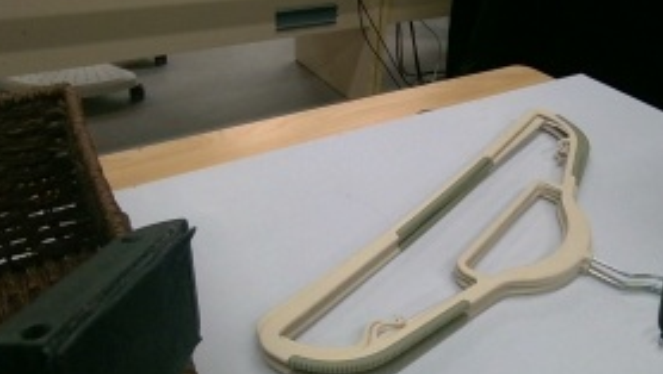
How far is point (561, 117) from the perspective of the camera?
550 mm

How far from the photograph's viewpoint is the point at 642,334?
1.052ft

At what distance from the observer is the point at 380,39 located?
1758 millimetres

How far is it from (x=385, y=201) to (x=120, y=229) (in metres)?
0.260

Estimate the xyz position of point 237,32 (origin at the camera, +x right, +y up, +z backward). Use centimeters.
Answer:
(-26.7, 44.5, -153.8)

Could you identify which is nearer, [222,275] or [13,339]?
[13,339]

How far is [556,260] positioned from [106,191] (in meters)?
0.301

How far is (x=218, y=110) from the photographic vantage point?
6.183ft

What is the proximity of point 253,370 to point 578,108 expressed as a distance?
50.1 centimetres

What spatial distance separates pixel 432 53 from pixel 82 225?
1853 millimetres

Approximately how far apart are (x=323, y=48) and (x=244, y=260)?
178.1 centimetres

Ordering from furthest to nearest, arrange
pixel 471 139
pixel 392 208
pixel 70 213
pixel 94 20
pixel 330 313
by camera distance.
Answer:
pixel 94 20 → pixel 471 139 → pixel 392 208 → pixel 70 213 → pixel 330 313

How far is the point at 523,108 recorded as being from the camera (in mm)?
597

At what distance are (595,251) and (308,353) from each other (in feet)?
0.801

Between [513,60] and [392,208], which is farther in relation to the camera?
[513,60]

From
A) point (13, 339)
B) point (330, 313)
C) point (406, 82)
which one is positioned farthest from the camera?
point (406, 82)

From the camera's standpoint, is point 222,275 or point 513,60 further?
point 513,60

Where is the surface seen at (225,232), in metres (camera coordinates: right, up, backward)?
(-0.079, -0.035, -0.398)

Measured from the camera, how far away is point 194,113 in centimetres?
186.6

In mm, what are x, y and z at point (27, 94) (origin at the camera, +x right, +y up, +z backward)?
(-173, 53, -313)

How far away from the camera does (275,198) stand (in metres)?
0.435

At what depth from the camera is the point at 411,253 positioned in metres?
0.383

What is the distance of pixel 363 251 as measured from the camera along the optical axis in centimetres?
37.3
